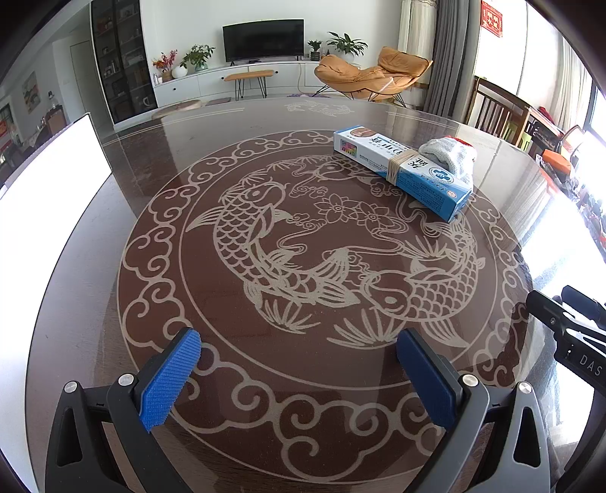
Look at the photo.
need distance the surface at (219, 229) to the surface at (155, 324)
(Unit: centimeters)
about 8.0 centimeters
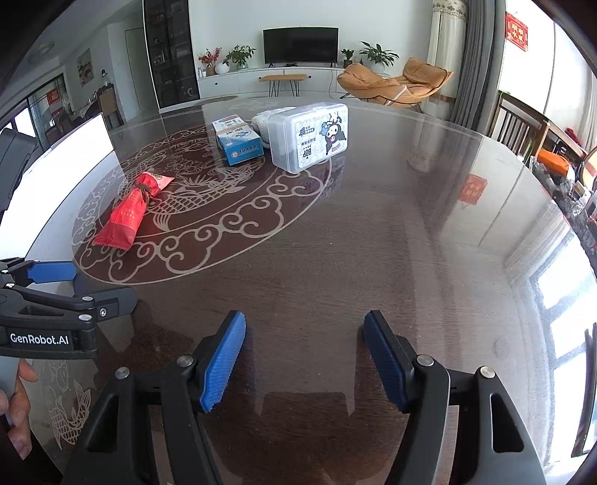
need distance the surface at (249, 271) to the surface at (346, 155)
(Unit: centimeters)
about 18.5 centimeters
